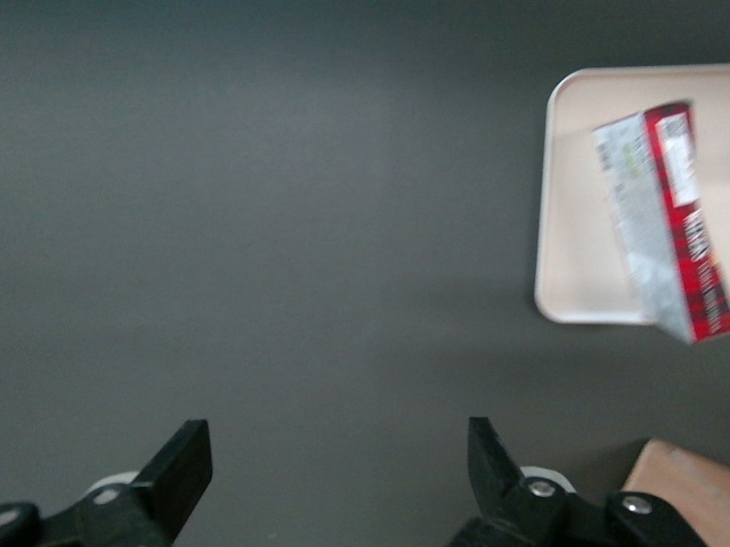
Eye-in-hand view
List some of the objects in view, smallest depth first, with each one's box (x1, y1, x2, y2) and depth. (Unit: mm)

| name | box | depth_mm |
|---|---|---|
| red and white box | [593, 101, 730, 343] | 381 |
| light brown wooden object | [623, 440, 730, 547] | 441 |
| white plastic tray | [535, 65, 730, 324] | 495 |

